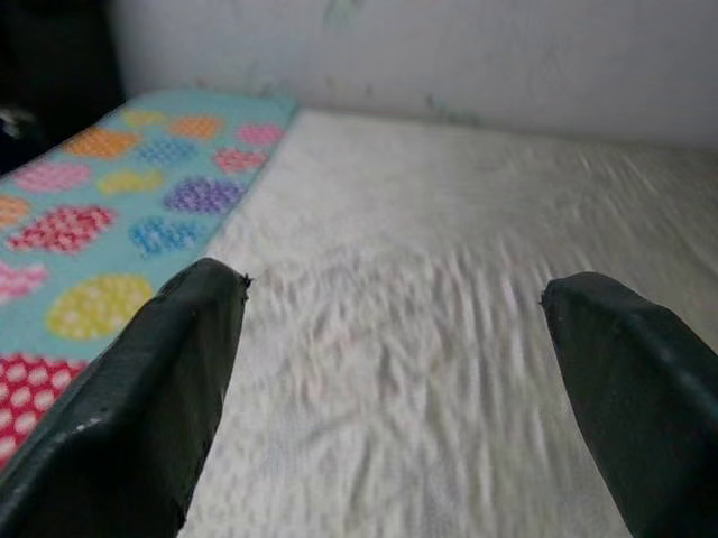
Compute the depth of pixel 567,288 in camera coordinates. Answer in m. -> It's 0.095 m away.
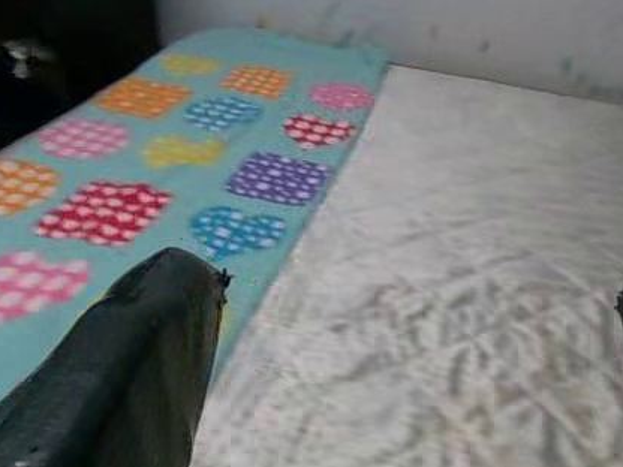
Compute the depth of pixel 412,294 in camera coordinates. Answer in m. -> It's 0.703 m away.
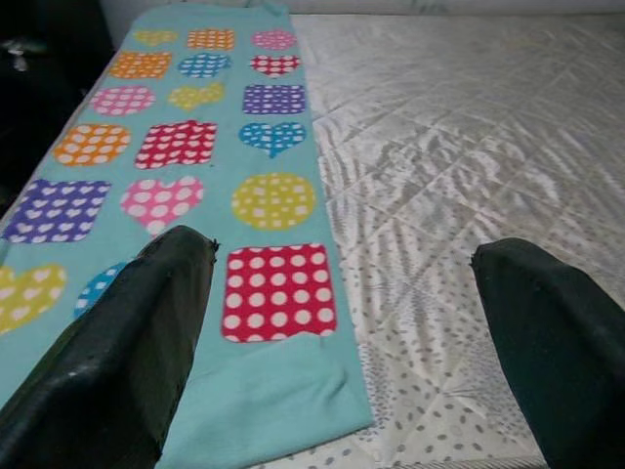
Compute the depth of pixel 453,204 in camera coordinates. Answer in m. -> It's 0.622 m away.
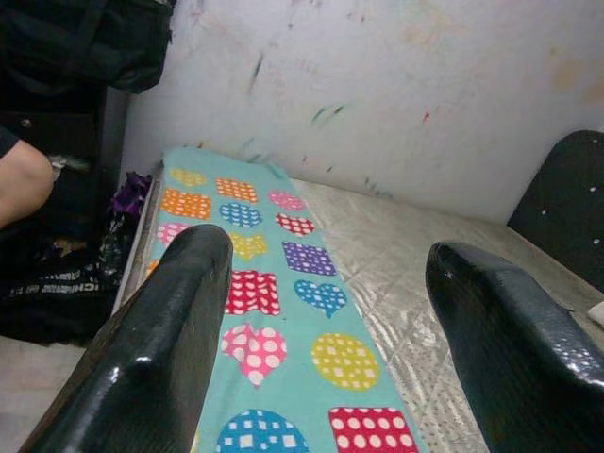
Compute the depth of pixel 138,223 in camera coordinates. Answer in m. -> It's 1.063 m away.
